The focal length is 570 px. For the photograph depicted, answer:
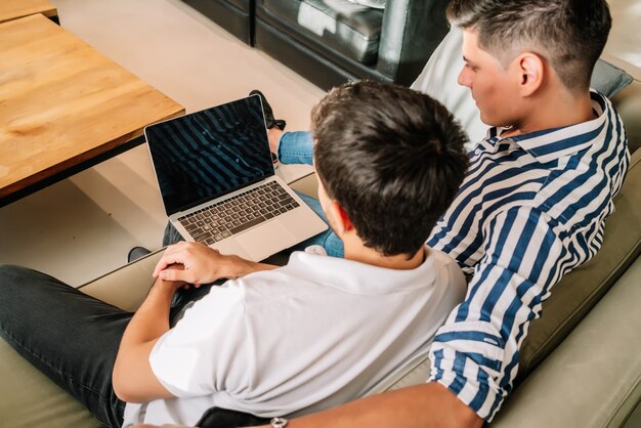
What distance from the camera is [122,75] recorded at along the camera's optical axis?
191 cm

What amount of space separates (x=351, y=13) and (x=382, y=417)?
205 centimetres

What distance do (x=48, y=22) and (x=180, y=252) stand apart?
146 centimetres

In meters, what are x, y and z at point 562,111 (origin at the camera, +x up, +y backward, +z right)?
(0.21, -1.15, 0.49)

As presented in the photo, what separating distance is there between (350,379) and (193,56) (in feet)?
7.96

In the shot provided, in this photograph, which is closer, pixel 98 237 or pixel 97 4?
pixel 98 237

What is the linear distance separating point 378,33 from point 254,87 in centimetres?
69

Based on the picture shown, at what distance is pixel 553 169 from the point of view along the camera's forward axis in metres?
1.12

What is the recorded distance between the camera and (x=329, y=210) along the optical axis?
2.84ft

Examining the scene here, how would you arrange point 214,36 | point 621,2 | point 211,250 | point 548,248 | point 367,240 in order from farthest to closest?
point 621,2
point 214,36
point 211,250
point 548,248
point 367,240

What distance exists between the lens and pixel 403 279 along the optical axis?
820 mm

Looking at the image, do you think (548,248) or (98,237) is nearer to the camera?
(548,248)

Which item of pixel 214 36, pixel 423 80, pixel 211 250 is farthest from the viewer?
pixel 214 36

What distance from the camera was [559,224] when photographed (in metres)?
1.04

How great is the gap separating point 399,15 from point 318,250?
1.52 metres

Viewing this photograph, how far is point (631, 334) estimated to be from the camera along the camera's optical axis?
0.95 meters

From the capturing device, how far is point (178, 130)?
55.7 inches

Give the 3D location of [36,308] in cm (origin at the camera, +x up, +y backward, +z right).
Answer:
(-21, -123, -62)

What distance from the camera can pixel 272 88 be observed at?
2773mm

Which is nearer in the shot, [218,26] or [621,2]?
[218,26]

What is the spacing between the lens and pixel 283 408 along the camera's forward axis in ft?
2.81

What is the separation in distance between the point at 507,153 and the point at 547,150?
0.11m

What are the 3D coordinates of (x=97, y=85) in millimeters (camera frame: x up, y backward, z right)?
(422, -1856, -731)
